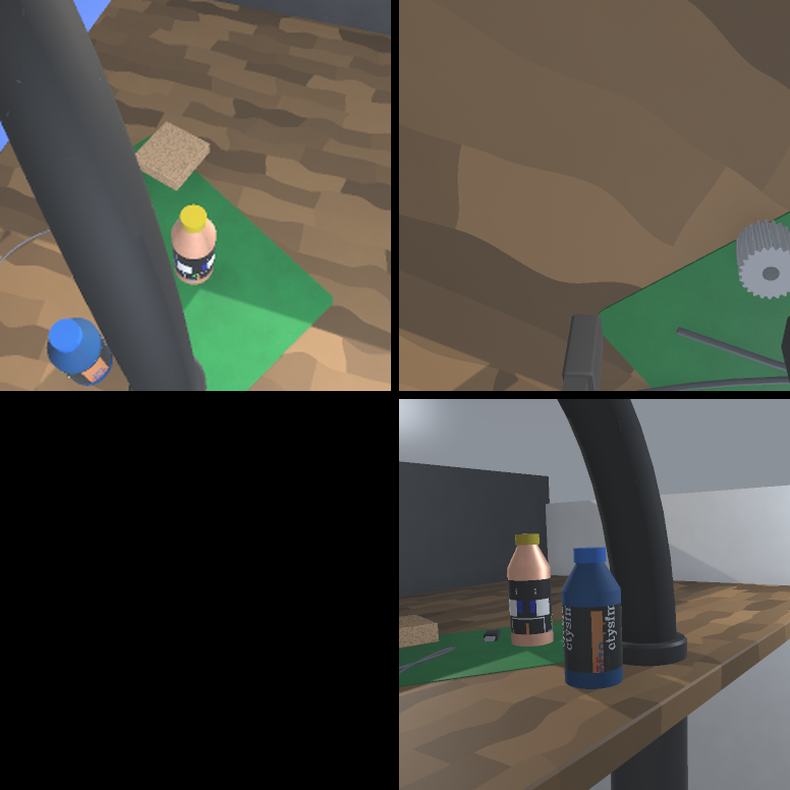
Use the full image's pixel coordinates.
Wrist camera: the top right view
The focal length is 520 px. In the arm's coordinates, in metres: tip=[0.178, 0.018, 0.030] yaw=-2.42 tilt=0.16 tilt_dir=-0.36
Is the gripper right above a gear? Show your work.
Gear: pixel (768, 252)
Spot straight below the gripper: (694, 212)
Error right in the image ≈ 0.026 m
Error up in the image ≈ -0.004 m
Image right, in the arm's axes = (cos(yaw), sin(yaw)) = (cos(-2.42), sin(-2.42)) = (-0.751, -0.661)
Image up, in the arm's axes = (-sin(yaw), cos(yaw)) = (0.661, -0.751)
Move = error right * image right + error up * image up = 0.026 * (-0.751, -0.661) + (-0.004) * (0.661, -0.751) = (-0.022, -0.014) m
Goal = tip + move = (0.178, 0.018) + (-0.022, -0.014) = (0.156, 0.004) m
Distance to move = sqrt((-0.022)^2 + (-0.014)^2) = 0.026 m
Lined up (within 0.02 m)? 0.026 >= 0.02, so no
